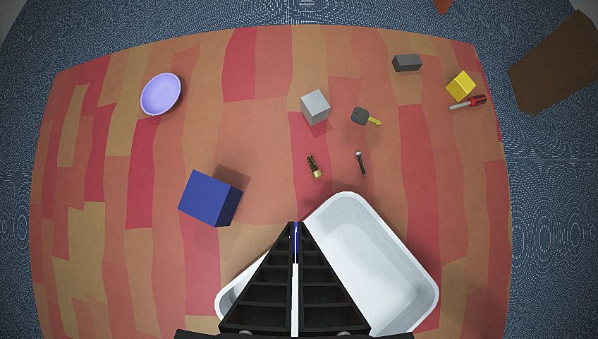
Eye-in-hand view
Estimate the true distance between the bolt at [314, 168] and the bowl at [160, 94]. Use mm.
303

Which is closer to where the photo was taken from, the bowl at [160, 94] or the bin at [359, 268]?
bin

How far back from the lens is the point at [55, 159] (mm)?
372

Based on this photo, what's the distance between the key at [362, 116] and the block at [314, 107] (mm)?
86

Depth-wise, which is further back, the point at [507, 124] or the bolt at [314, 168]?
point at [507, 124]

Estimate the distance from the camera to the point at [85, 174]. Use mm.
366

